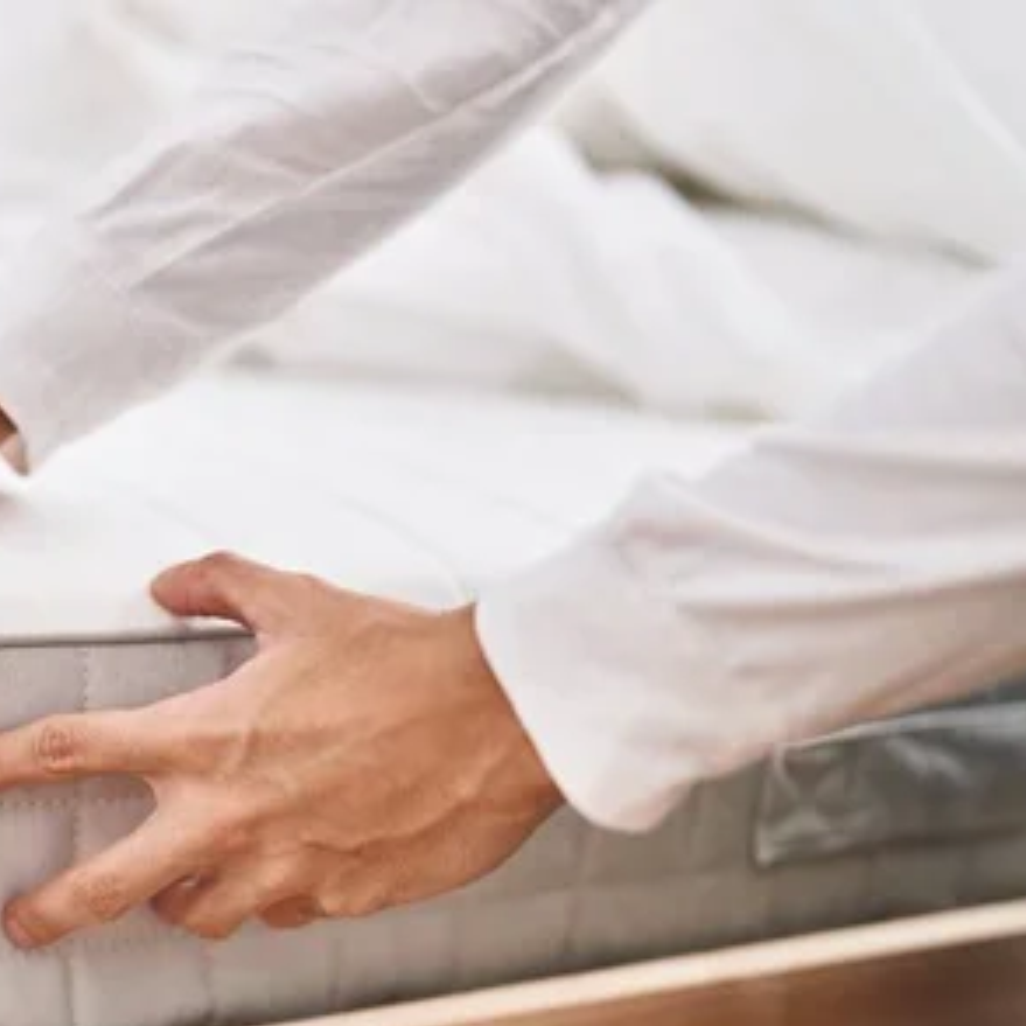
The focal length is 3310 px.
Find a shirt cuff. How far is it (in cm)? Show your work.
Pixel: (611, 684)
Edges: (530, 569), (684, 796)
Size in pixels = √((684 - 530)² + (796 - 569)²) = 274 px
True size ≈ 9.0 cm
Distance = focal length · true size / size in pixels = 3310 · 9.0 / 274 = 108.7 cm
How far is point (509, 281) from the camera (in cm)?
161.1
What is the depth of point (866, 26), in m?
1.56
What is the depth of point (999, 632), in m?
1.05
